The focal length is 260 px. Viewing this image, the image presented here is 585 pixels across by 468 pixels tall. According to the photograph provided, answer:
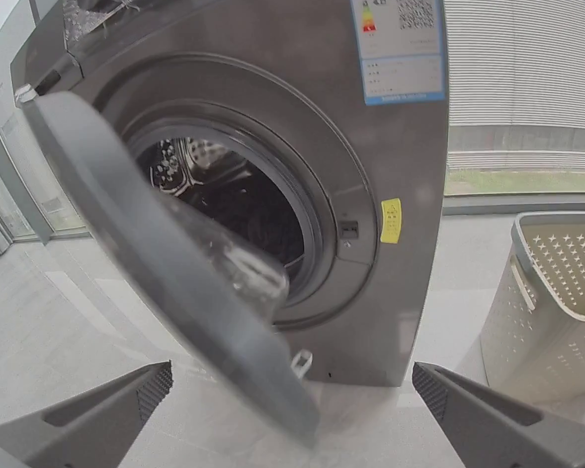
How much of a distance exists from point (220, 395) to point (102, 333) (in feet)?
2.042

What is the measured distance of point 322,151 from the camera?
0.239 metres

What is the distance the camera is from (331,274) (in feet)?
1.114

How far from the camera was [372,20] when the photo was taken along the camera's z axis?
0.155 metres

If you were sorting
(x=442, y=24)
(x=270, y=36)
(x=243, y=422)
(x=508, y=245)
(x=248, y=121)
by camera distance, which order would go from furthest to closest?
1. (x=508, y=245)
2. (x=243, y=422)
3. (x=248, y=121)
4. (x=270, y=36)
5. (x=442, y=24)

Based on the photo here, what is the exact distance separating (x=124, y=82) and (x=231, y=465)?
0.719 meters

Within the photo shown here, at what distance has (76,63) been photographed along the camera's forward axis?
0.213 meters

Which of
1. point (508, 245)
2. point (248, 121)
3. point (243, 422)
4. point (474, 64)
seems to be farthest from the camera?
point (508, 245)

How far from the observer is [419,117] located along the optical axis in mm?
193

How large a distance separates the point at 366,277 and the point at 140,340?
2.757ft

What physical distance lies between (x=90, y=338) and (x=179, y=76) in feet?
3.567

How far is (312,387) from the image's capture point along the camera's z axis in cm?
57.5

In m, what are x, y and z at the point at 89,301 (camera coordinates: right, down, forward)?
(-0.982, 0.326, 1.022)

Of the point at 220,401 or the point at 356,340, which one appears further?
the point at 220,401

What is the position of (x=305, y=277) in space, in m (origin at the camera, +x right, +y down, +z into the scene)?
(0.018, 0.061, 0.356)

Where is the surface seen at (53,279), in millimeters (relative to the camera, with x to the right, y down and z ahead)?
(-1542, 294, 1272)

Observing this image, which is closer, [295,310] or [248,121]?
[248,121]

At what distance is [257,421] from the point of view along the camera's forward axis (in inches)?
20.66

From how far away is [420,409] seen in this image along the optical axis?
1.541 feet

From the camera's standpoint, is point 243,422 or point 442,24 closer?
point 442,24

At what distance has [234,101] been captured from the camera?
227 millimetres

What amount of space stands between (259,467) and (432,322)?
0.561 meters

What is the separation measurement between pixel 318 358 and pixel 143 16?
591mm
